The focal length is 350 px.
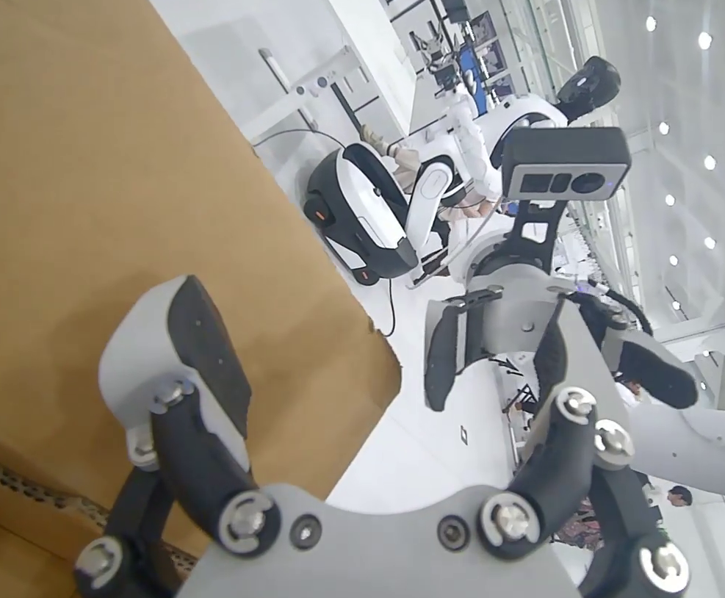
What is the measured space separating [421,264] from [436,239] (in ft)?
0.747

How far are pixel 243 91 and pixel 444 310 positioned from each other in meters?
1.870

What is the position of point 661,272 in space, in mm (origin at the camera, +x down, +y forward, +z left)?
(-454, 5840, -5353)

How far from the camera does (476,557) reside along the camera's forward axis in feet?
0.183

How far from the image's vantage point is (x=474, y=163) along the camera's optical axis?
129.5 cm

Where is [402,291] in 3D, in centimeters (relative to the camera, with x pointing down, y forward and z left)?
(-5.5, 245.7, -28.3)

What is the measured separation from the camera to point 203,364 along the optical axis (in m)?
0.093

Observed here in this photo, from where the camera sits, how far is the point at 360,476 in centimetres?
155.0

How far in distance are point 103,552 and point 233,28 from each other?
224.0cm

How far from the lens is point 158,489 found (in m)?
0.081

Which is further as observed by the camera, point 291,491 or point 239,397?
point 239,397

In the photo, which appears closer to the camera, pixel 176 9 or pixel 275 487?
pixel 275 487

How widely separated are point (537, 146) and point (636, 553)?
0.644 feet

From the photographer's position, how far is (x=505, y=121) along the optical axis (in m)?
1.411

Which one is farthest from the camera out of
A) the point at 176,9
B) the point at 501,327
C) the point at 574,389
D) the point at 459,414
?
the point at 459,414

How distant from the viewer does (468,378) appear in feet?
10.238

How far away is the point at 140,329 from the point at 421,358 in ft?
7.877

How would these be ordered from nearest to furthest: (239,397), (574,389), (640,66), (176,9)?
(574,389), (239,397), (176,9), (640,66)

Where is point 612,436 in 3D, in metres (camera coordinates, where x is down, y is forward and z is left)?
(0.031, 0.076, -0.056)

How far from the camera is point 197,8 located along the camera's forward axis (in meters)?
1.523

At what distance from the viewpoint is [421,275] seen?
2698 millimetres

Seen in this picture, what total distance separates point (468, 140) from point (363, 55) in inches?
17.94

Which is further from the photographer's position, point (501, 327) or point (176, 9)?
point (176, 9)
